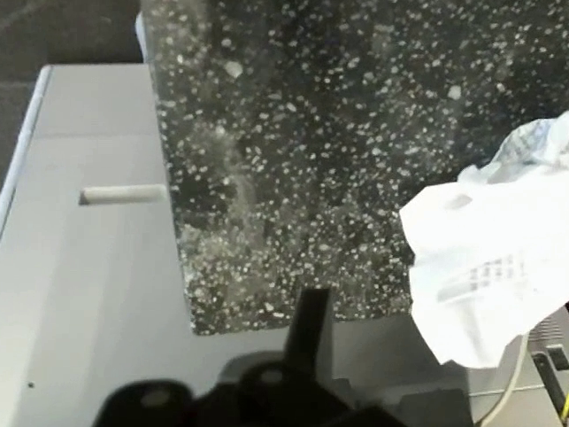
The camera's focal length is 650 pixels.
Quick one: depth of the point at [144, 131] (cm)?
94.7 centimeters
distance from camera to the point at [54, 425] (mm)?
621 millimeters
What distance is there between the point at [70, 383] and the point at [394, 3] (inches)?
22.2 inches
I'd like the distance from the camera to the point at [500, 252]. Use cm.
20.0 centimeters
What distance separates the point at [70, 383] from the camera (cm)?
65.4 centimeters
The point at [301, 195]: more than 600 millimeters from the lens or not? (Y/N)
N
